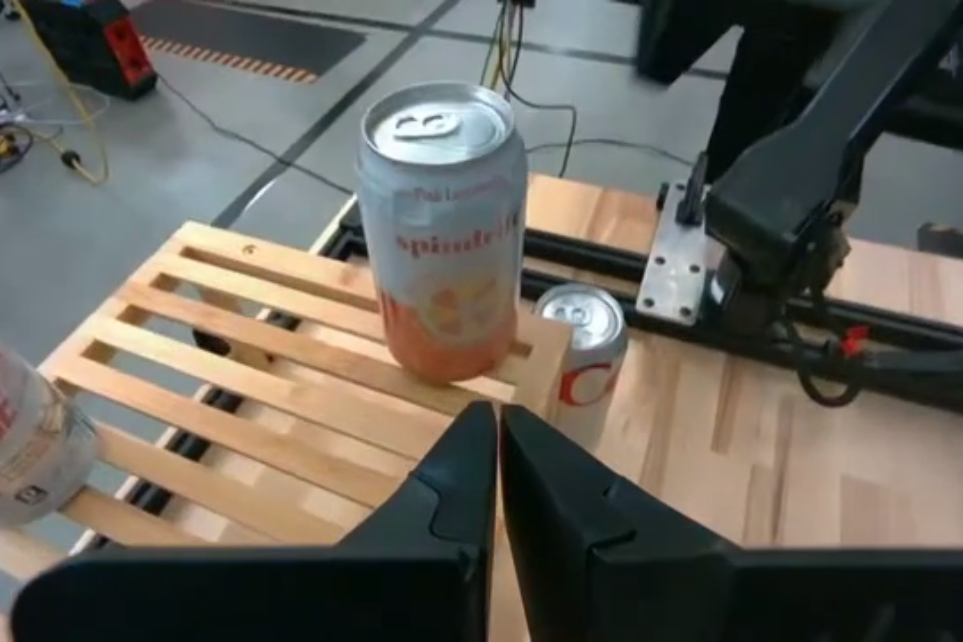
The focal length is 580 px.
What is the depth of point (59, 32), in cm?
242.2
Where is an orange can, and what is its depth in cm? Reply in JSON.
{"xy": [443, 234], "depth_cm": 20.0}
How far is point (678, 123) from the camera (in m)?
2.214
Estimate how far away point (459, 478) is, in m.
0.073
